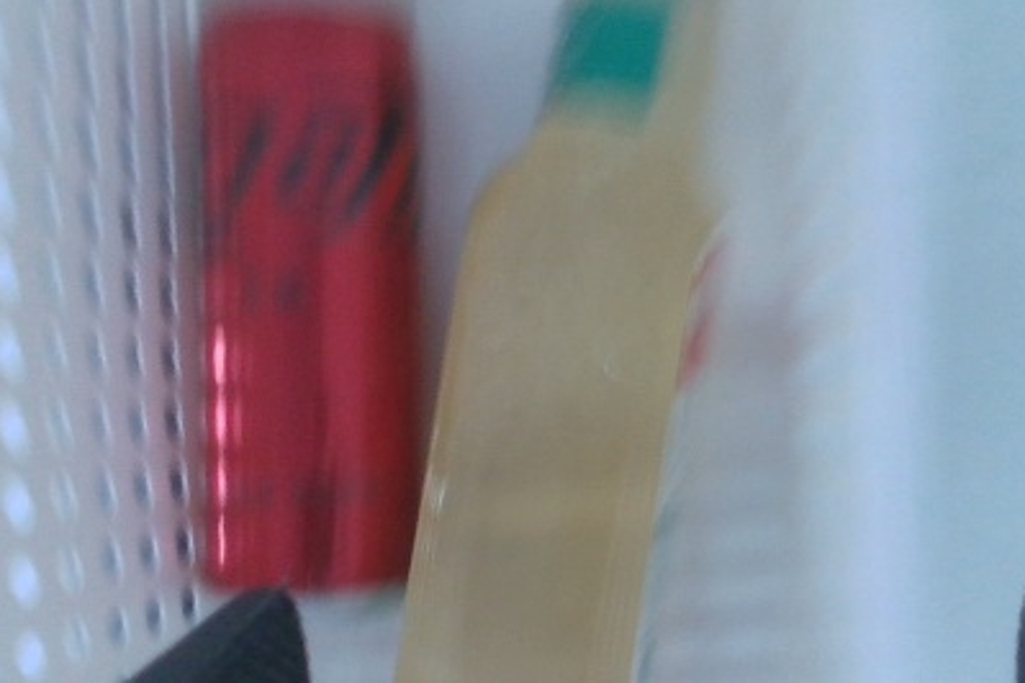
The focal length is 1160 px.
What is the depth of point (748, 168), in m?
0.313
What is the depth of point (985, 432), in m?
0.315
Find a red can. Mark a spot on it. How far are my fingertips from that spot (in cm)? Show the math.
Where the fingertips would meet: at (673, 653), depth ~ 11.9 cm
Red can: at (306, 291), depth ~ 25.2 cm
Ahead = object depth - fingertip depth = 25.2 - 11.9 = 13.3 cm
Right of the fingertips ~ -7.5 cm
Down from the fingertips ~ -4.7 cm
Total distance = sqrt(ahead**2 + right**2 + down**2) = sqrt(13.3**2 + (-7.5)**2 + (-4.7)**2) = 16.0 cm
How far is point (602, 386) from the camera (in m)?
0.231
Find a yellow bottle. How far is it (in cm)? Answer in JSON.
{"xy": [561, 460], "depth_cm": 23.1}
